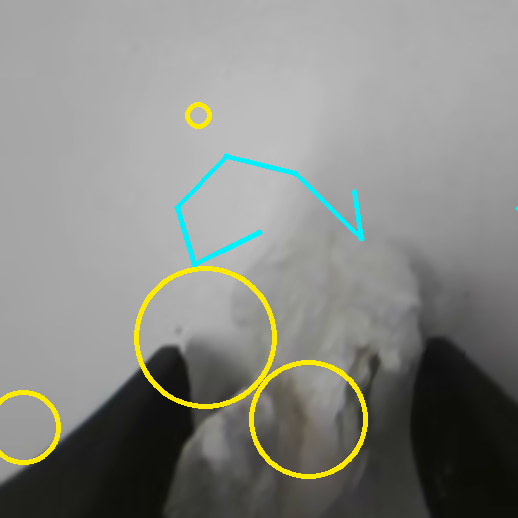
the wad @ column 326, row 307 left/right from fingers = 0.4 centimeters to the right
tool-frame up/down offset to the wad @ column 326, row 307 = 2.2 centimeters up
